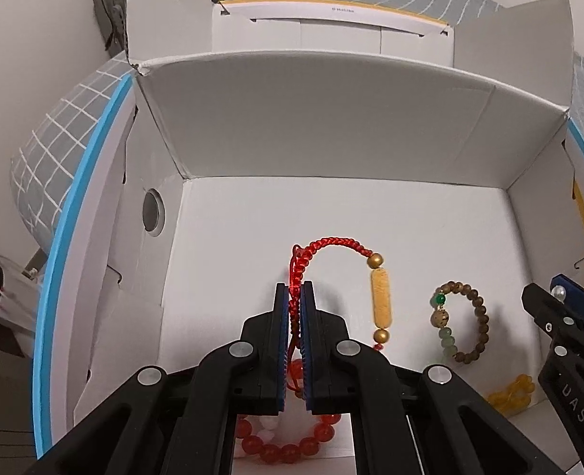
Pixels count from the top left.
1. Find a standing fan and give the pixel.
I can't find the standing fan in this picture.
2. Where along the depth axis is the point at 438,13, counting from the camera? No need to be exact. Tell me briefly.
About 56 cm from the camera.
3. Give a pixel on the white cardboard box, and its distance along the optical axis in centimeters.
343,135, 20 cm
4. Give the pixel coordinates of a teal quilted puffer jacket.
I can't tell, because I don't see any teal quilted puffer jacket.
